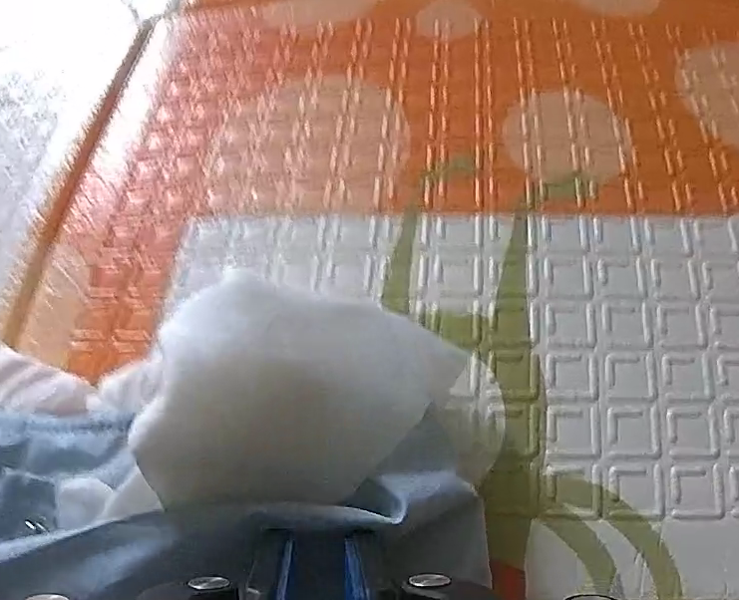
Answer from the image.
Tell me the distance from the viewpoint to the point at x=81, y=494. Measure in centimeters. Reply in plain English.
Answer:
Seen from the camera, the point at x=81, y=494 lies at a depth of 16.9 centimeters.
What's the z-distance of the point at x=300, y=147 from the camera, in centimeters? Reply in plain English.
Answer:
Seen from the camera, the point at x=300, y=147 lies at a depth of 26.3 centimeters.
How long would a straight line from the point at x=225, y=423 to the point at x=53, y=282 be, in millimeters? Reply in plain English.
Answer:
The point at x=225, y=423 and the point at x=53, y=282 sit about 132 millimeters from each other.
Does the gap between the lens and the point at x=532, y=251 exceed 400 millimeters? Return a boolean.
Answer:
False
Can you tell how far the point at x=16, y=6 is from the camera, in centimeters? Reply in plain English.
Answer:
The point at x=16, y=6 appears at a camera distance of 40.4 centimeters.
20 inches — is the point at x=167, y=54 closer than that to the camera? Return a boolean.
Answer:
True
